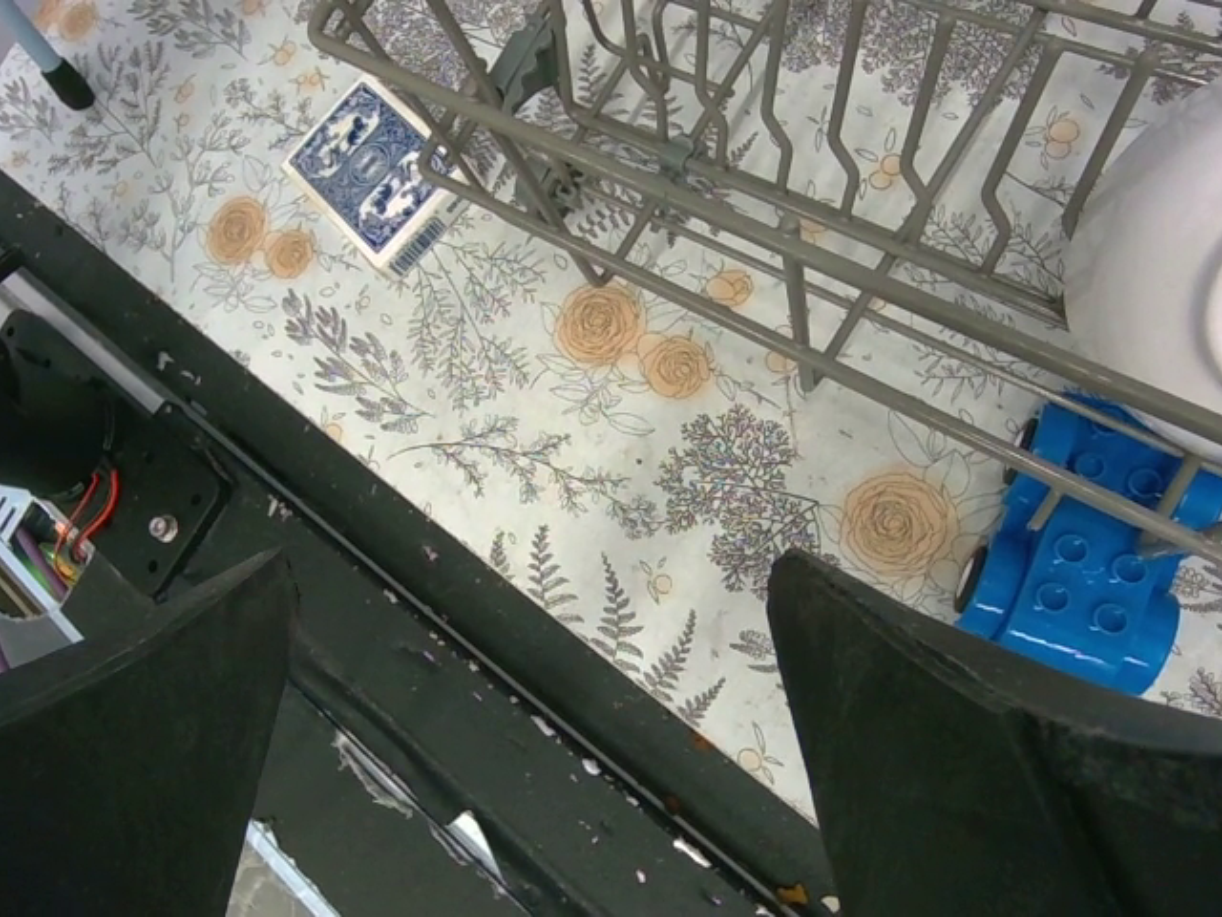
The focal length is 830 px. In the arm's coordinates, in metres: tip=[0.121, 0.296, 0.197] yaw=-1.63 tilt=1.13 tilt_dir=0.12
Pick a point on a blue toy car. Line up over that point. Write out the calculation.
Blue toy car: pixel (1064, 593)
Going straight down, the gripper lands at: (708, 615)
Offset right in the picture ≈ 0.115 m
Offset up in the picture ≈ 0.002 m
Picture right, in the arm's axes = (cos(yaw), sin(yaw)) = (cos(-1.63), sin(-1.63)) = (-0.059, -0.998)
Picture up, in the arm's axes = (-sin(yaw), cos(yaw)) = (0.998, -0.059)
Move = offset right · picture right + offset up · picture up = 0.115 · (-0.059, -0.998) + 0.002 · (0.998, -0.059) = (-0.005, -0.115) m
New position = tip + move = (0.121, 0.296) + (-0.005, -0.115) = (0.116, 0.181) m
Length of the move = √((-0.005)² + (-0.115)²) = 0.115 m
Lined up before the move (within 0.02 m)? 0.115 ≥ 0.02, so no
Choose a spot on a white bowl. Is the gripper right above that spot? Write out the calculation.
White bowl: pixel (1203, 243)
Going straight down, the gripper lands at: (708, 615)
Offset right in the picture ≈ 0.138 m
Offset up in the picture ≈ 0.076 m
Picture right, in the arm's axes = (cos(yaw), sin(yaw)) = (cos(-1.63), sin(-1.63)) = (-0.059, -0.998)
Picture up, in the arm's axes = (-sin(yaw), cos(yaw)) = (0.998, -0.059)
Move = offset right · picture right + offset up · picture up = 0.138 · (-0.059, -0.998) + 0.076 · (0.998, -0.059) = (0.068, -0.142) m
New position = tip + move = (0.121, 0.296) + (0.068, -0.142) = (0.189, 0.154) m
Length of the move = √(0.068² + (-0.142)²) = 0.157 m
Lined up (within 0.02 m)? 0.157 ≥ 0.02, so no
